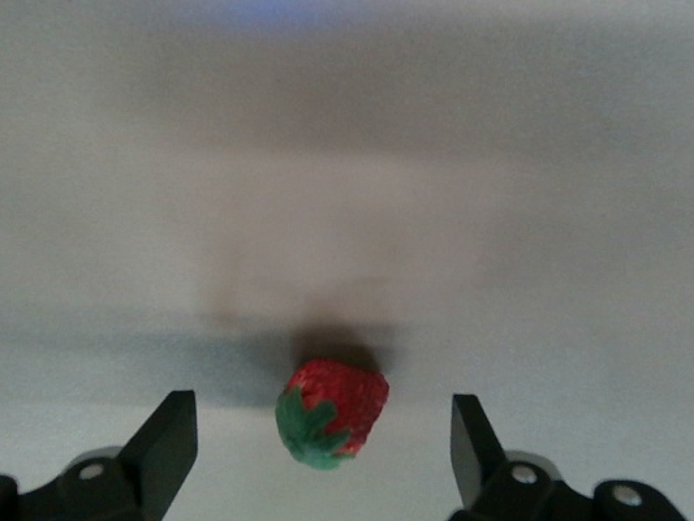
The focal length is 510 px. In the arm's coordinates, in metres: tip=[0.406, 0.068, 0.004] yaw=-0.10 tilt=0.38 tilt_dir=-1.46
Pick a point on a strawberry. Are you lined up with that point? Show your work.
Strawberry: pixel (330, 405)
Where the gripper would land: (328, 409)
Offset right in the image ≈ 0.001 m
Offset up in the image ≈ 0.010 m
Image right, in the arm's axes = (cos(yaw), sin(yaw)) = (cos(-0.10), sin(-0.10)) = (0.995, -0.100)
Image up, in the arm's axes = (-sin(yaw), cos(yaw)) = (0.100, 0.995)
Move = offset right * image right + offset up * image up = 0.001 * (0.995, -0.100) + 0.010 * (0.100, 0.995) = (0.002, 0.010) m
Goal = tip + move = (0.406, 0.068) + (0.002, 0.010) = (0.408, 0.078) m
Length of the move = sqrt(0.002^2 + 0.010^2) = 0.010 m
Lined up (within 0.02 m)? 0.010 < 0.02, so yes
